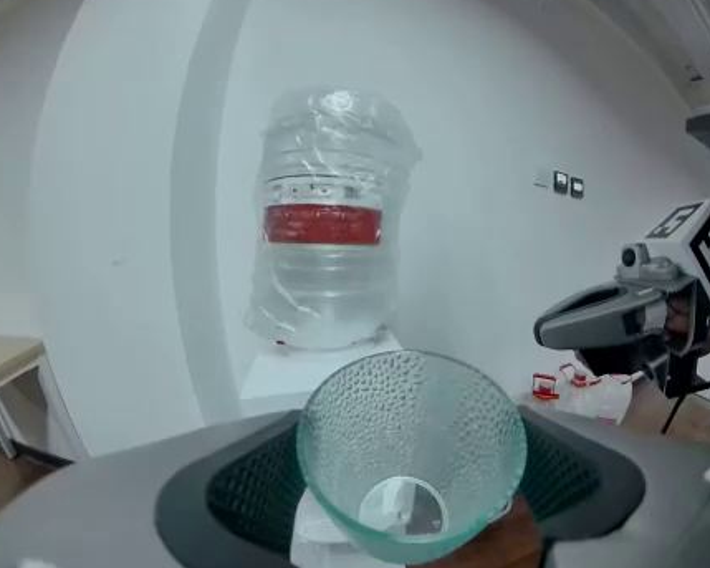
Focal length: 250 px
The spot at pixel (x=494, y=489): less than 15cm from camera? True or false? true
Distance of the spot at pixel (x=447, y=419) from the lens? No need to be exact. 9cm
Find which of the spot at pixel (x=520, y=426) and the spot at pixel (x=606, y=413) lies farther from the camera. the spot at pixel (x=606, y=413)
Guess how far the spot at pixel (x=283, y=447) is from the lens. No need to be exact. 8cm
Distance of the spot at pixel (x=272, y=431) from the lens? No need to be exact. 8cm
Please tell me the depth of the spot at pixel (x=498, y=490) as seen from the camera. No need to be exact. 6cm
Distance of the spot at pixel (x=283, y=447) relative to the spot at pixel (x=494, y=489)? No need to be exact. 8cm
